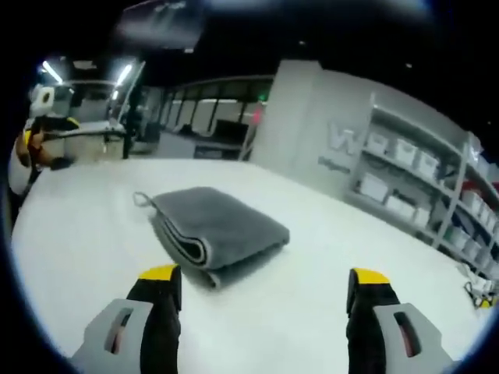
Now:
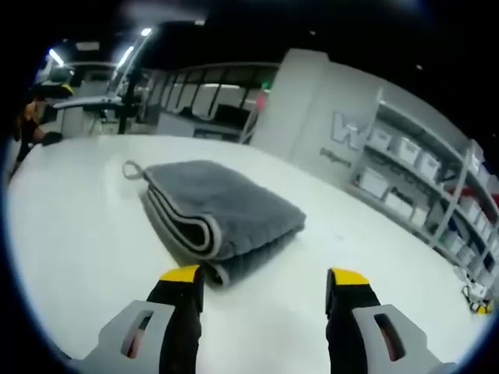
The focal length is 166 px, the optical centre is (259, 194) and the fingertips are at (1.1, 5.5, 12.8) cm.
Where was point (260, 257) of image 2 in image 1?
[248, 266]
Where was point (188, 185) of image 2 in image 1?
[188, 211]
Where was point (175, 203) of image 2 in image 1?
[178, 226]
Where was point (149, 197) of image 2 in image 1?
[158, 221]
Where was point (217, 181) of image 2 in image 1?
[212, 207]
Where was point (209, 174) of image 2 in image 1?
[205, 200]
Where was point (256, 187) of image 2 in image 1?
[245, 209]
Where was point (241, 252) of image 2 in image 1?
[229, 263]
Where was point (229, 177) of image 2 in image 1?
[223, 202]
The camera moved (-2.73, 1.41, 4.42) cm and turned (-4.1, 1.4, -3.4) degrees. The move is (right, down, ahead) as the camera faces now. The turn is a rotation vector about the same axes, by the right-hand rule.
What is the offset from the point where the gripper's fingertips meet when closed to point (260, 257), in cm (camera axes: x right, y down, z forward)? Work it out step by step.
In image 1: (248, 266)
Lens distortion: too large to triangulate
Estimated depth ~ 16.8 cm
Right of the camera ~ 0.1 cm
Down from the camera ~ 6.8 cm
Offset = (right, down, depth) - fingertips = (0.1, 6.8, 16.8) - (1.1, 5.5, 12.8) = (-1.0, 1.3, 4.0) cm
If I closed now, would that point be between the fingertips? no
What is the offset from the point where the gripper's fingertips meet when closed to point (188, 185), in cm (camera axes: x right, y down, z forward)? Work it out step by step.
In image 1: (188, 211)
Lens distortion: too large to triangulate
Estimated depth ~ 17.7 cm
Right of the camera ~ -8.2 cm
Down from the camera ~ -1.0 cm
Offset = (right, down, depth) - fingertips = (-8.2, -1.0, 17.7) - (1.1, 5.5, 12.8) = (-9.3, -6.5, 4.9) cm
If I closed now, would that point be between the fingertips? no
